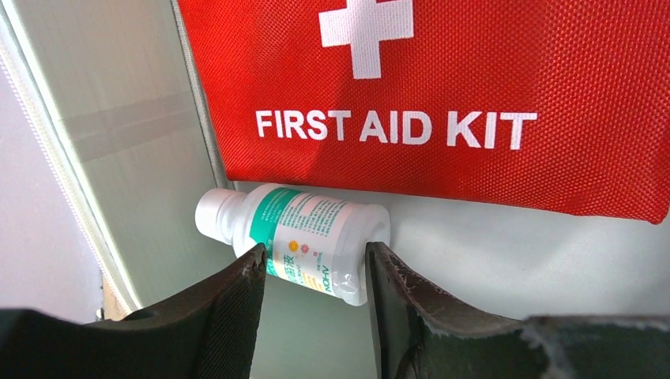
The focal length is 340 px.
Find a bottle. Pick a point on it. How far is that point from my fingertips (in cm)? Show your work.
Where the fingertips would meet: at (322, 250), depth: about 14.8 cm
Bottle: at (300, 229), depth: about 14.6 cm
Ahead = object depth - fingertip depth = 14.6 - 14.8 = -0.2 cm
Right of the fingertips: about -0.9 cm
Down from the fingertips: about -0.9 cm
Total distance = sqrt(ahead^2 + right^2 + down^2) = sqrt((-0.2)^2 + (-0.9)^2 + (-0.9)^2) = 1.3 cm
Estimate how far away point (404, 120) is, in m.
0.125
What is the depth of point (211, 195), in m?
0.183
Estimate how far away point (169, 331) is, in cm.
6.0
